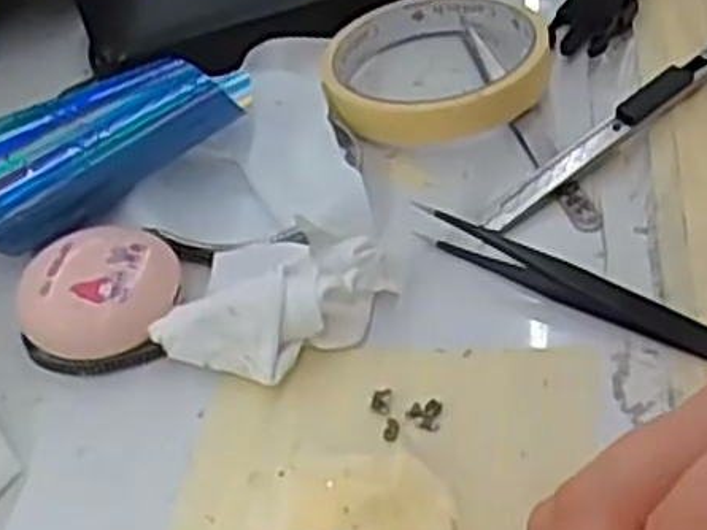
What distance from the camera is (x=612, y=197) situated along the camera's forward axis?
35.4 cm

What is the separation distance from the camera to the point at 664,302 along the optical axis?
0.32 meters

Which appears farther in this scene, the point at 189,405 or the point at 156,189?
the point at 156,189

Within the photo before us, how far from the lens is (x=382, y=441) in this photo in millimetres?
297

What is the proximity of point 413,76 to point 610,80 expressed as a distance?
79 millimetres

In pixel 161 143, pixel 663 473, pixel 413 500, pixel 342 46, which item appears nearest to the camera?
pixel 663 473

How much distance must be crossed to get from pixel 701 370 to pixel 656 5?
19.7cm

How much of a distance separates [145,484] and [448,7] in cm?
23.7

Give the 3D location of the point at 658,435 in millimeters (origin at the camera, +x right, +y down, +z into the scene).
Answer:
(54, 31, 185)

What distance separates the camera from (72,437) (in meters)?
0.32

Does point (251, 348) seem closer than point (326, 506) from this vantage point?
No

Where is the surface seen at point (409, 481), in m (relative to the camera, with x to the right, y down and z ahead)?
(0.013, 0.050, 0.246)

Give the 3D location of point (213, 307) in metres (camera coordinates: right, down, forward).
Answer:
(-0.041, 0.012, 0.313)

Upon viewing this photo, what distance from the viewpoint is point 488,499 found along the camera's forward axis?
28.0cm

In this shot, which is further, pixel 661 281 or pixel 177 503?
pixel 661 281

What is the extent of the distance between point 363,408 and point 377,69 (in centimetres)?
17.0

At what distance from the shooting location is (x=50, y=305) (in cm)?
32.1

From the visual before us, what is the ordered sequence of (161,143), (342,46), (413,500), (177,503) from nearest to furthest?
(413,500), (177,503), (161,143), (342,46)

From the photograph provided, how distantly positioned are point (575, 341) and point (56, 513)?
15.7 centimetres

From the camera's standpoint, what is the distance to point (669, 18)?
1.403ft

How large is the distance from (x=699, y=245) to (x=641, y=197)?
3.0 cm

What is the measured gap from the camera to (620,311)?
0.31m

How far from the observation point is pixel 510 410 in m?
0.30
